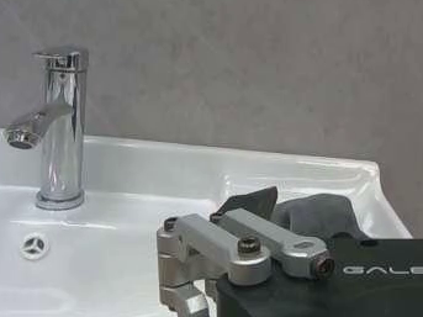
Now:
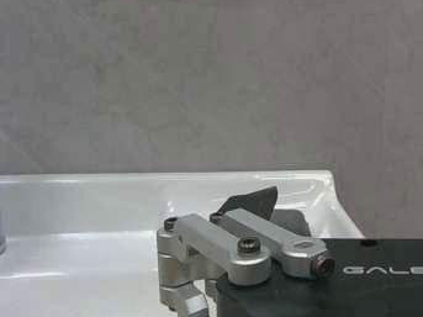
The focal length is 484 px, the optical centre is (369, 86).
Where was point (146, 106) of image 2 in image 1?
[213, 85]
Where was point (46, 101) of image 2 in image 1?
[127, 72]
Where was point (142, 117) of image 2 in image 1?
[209, 95]
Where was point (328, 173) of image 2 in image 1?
[374, 164]
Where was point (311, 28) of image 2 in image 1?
[371, 25]
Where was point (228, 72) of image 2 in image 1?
[291, 59]
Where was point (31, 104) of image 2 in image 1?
[114, 73]
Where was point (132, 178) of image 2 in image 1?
[196, 149]
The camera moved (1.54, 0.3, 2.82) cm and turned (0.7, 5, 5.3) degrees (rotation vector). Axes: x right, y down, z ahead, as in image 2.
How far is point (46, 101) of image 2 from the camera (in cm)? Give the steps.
Same point in image 1: (127, 72)
Lens distortion: too large to triangulate
Estimated depth ≈ 58.4 cm
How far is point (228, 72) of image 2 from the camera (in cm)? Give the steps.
Same point in image 1: (291, 59)
Lens distortion: small
Without the rotation = (291, 59) rotated by (-0.7, -5, -5.3) degrees = (245, 74)
Shift in x = 245 − 228 = 17 px
Pixels from centre = 245 − 369 = -124 px
Depth = (focal length × move right − pixels from centre × move ahead) / shift = (484 × 1.54 − (-124) × 2.82) / 17 = (745.36 − (-349.68)) / 17 = 1095.04 / 17 = 64.4 cm
